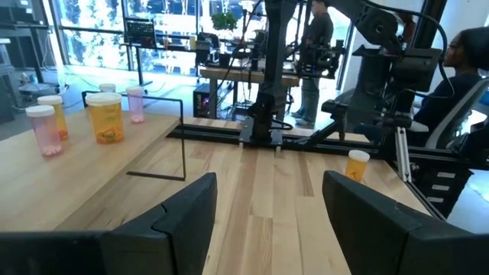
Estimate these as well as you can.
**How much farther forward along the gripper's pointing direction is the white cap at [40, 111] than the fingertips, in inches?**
That'd be 7.8 in.

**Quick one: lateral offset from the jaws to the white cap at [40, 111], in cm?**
It's 26.7 cm to the left.

